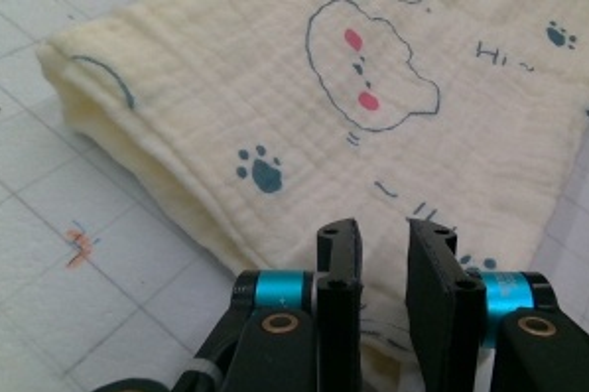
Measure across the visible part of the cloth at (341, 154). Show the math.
Actual size ≈ 15.5 cm
Edge pixels: (42, 46), (542, 228)
Size in pixels = √((542 - 42)² + (228 - 46)²) = 532 px
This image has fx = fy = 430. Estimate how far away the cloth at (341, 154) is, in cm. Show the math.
Depth = focal length × actual size / size in pixels = 430 × 15.5 / 532 = 12.5 cm
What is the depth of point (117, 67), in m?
0.117
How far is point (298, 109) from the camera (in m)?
0.136
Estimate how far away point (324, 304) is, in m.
0.072
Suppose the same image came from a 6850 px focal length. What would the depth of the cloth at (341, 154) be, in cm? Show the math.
Depth = focal length × actual size / size in pixels = 6850 × 15.5 / 532 = 199.6 cm
